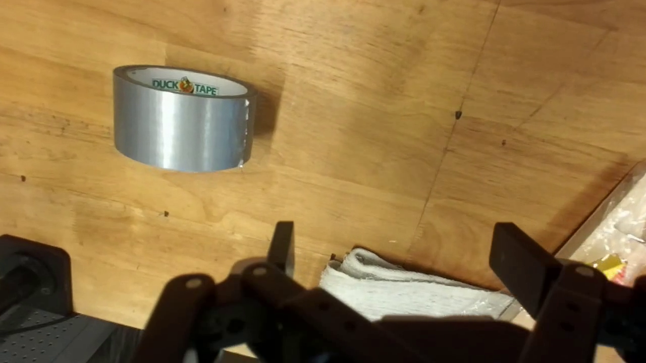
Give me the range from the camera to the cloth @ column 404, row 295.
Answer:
Approx. 33.5 centimeters
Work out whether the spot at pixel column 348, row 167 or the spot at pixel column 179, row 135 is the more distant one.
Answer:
The spot at pixel column 348, row 167
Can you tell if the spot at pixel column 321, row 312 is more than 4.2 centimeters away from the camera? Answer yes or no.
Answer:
Yes
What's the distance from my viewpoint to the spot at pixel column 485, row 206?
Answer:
Approx. 30.7 centimeters
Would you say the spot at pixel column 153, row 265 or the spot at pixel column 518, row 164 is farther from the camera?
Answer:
The spot at pixel column 153, row 265
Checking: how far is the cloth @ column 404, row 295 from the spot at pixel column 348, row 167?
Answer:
Approx. 12.8 centimeters
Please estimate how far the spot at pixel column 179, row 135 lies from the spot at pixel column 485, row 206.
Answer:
Approx. 24.0 centimeters
